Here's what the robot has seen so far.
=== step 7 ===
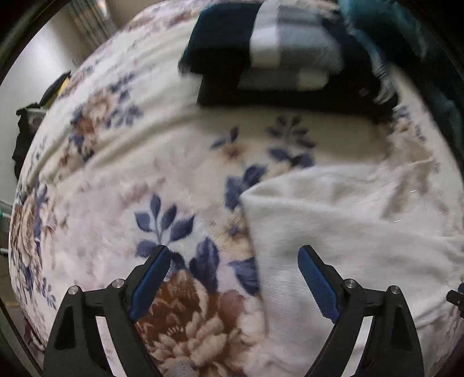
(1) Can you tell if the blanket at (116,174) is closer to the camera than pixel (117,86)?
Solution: Yes.
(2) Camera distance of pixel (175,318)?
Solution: Roughly 5.2 inches.
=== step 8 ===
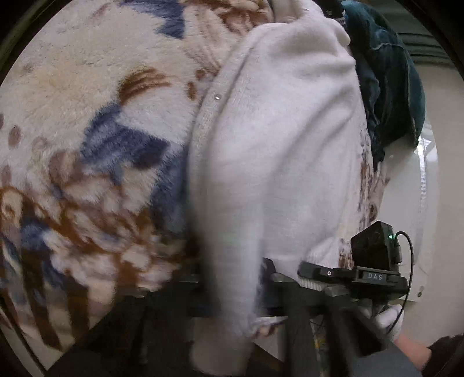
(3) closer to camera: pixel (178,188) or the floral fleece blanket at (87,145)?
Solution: The floral fleece blanket at (87,145).
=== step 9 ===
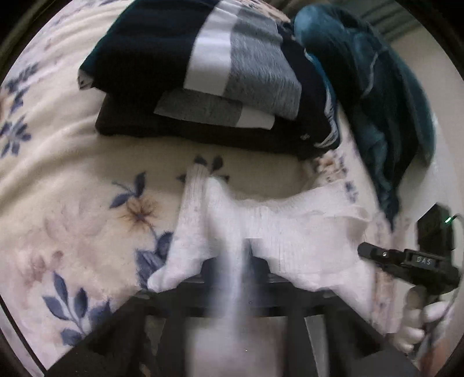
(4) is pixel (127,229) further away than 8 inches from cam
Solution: No.
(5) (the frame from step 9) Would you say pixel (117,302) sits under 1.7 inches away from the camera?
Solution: No.
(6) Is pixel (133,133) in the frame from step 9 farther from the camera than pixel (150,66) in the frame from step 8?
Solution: Yes.
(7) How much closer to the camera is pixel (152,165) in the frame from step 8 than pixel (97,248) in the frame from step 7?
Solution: 2.5 inches.
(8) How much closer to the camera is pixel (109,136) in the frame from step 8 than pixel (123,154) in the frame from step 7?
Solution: 4.3 inches.
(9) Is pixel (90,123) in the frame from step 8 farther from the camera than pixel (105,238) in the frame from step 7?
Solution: No.
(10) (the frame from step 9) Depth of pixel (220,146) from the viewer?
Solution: Roughly 7.0 inches.
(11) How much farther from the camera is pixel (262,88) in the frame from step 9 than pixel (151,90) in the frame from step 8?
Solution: 1.1 inches.
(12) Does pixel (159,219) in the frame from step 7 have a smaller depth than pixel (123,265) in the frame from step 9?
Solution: No.
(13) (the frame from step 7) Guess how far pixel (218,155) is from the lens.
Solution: Roughly 7.1 inches.
